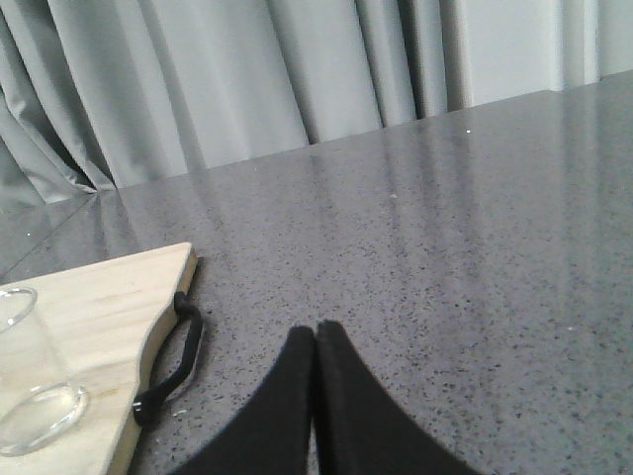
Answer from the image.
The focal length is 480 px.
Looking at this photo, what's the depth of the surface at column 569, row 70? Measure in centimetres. The camera is 68 centimetres from the surface at column 569, row 70.
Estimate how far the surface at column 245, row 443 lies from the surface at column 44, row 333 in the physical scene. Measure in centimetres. About 20 centimetres, straight-line.
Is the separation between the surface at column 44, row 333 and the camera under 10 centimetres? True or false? false
